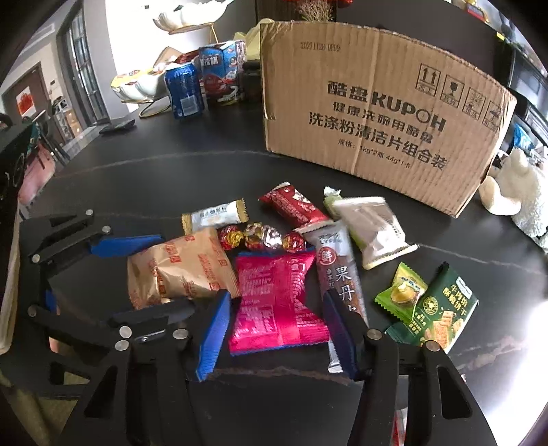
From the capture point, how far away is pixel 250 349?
0.105 meters

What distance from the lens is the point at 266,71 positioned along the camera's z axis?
0.149 metres

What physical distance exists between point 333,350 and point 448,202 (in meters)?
0.179

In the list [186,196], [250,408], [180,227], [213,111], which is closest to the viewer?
[250,408]

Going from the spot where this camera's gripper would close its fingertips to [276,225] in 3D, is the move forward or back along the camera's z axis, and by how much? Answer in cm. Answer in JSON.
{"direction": "forward", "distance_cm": 4.7}

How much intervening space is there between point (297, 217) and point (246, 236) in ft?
0.136

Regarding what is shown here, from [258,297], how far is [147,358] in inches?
2.68

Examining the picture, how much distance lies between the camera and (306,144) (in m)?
0.198

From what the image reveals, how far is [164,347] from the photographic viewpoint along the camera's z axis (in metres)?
0.065

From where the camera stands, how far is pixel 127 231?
18.0 centimetres

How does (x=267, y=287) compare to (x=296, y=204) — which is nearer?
(x=267, y=287)

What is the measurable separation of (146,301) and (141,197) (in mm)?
152

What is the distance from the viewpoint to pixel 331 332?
9.6cm

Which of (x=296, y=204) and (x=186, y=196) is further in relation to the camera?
(x=186, y=196)

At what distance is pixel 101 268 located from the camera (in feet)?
0.509

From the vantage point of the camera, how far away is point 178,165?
0.239 meters

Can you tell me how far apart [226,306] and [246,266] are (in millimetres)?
37

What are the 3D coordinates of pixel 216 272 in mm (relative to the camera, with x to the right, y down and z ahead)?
(-40, 24, 134)

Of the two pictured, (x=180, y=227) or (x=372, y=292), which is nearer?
(x=372, y=292)

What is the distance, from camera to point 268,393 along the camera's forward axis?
0.337 feet

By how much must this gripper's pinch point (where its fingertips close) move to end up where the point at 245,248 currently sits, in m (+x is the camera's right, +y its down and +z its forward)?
(-0.025, -0.027, 0.031)

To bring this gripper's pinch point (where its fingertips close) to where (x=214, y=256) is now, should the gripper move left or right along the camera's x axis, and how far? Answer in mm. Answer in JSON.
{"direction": "left", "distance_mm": 45}

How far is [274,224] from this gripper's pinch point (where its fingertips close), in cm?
6.7

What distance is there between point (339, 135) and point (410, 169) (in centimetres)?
7.5

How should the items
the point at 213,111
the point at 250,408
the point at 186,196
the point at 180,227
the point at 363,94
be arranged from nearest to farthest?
1. the point at 250,408
2. the point at 363,94
3. the point at 180,227
4. the point at 186,196
5. the point at 213,111

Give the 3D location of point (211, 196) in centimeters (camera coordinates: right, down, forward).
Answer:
(-6.5, -3.9, 20.0)

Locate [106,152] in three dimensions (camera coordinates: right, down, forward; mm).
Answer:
(-361, -177, 310)
